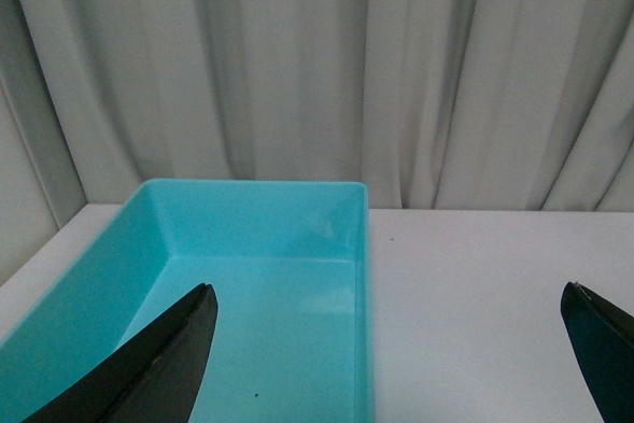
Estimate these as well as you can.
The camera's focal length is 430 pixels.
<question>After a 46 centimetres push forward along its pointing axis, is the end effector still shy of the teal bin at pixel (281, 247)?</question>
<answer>nope</answer>
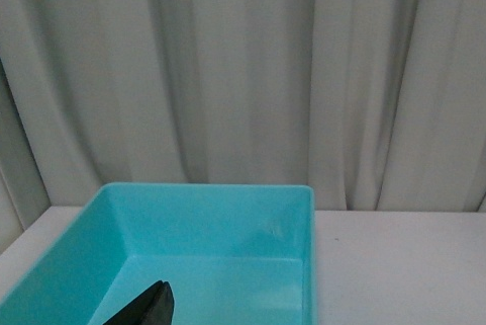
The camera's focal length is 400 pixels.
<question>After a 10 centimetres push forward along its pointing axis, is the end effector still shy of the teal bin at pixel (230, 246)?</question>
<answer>yep</answer>
